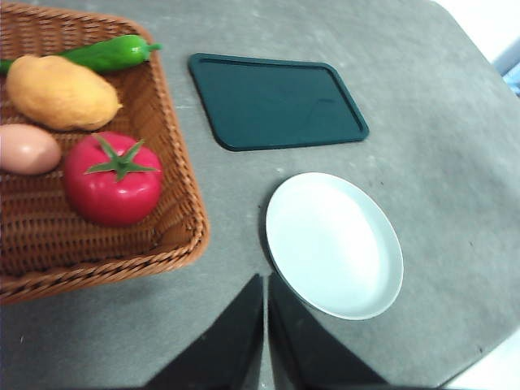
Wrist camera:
what sideways move puts the gripper in line with the tomato? Answer in a sentence.
Answer: The left/right displacement of the tomato relative to the tool tip is 4.8 inches left.
Estimate how much forward motion is left before the fingertips come level with the basket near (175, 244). Answer in a sentence.
Answer: In the pointing direction, the distance still to close between the jaws and the basket is 7.6 inches.
Is the basket positioned to the left or right of the gripper in this frame? Answer in a sentence.
Answer: The basket is positioned to the gripper's left.
Along the gripper's forward direction, how far do the fingertips have left to the tomato? Answer in a sentence.
Answer: For the fingertips to be even with the tomato, the arm must advance 7.1 inches.
